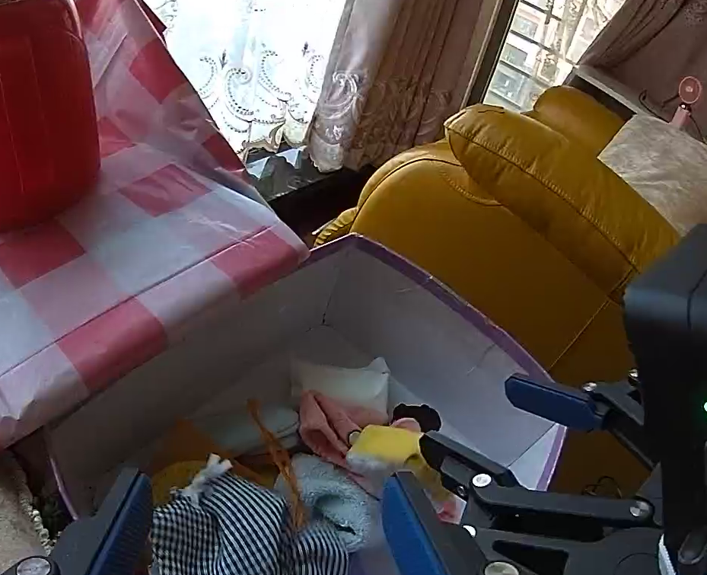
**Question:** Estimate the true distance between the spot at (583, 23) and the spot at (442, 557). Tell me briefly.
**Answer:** roughly 200.9 cm

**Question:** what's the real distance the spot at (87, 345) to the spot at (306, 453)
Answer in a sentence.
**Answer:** My estimate is 17.7 cm.

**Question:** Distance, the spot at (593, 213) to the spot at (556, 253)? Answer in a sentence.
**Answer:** That's roughly 7.6 cm.

